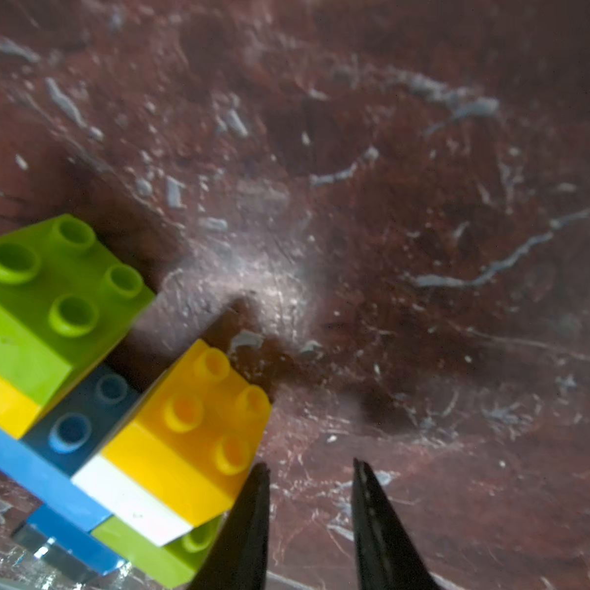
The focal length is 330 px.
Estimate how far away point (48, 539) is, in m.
0.114
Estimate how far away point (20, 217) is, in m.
0.097
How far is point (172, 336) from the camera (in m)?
0.104
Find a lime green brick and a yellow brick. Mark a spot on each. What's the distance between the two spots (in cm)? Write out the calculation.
Lime green brick: at (37, 300), depth ≈ 7.4 cm
Yellow brick: at (184, 447), depth ≈ 7.9 cm
Offset in the image plane ≈ 4.5 cm
Depth offset = 7.9 − 7.4 = 0.5 cm
Distance = √(offset in the image plane² + depth offset²) = √(4.5² + 0.5²) = 4.5 cm
